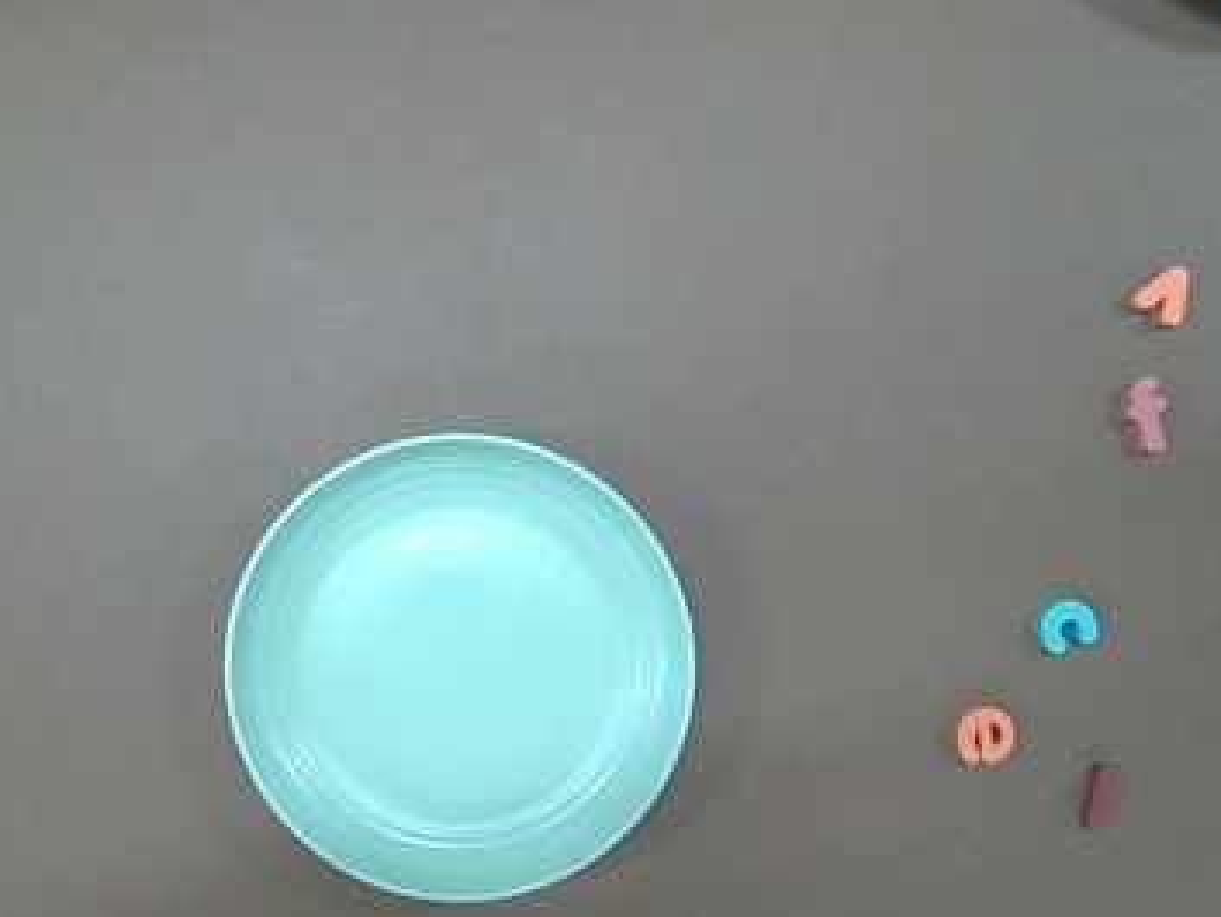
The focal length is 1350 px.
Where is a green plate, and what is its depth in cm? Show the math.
Position in the image: (465, 652)
Opposite edges: (295, 503), (625, 833)
Size in pixels = √((625 - 295)² + (833 - 503)²) = 467 px
Real size ≈ 19.7 cm
Depth = focal length × real size / size in pixels = 1350 × 19.7 / 467 = 56.9 cm
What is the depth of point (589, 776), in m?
0.577
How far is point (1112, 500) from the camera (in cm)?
58.5
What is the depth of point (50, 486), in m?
0.581
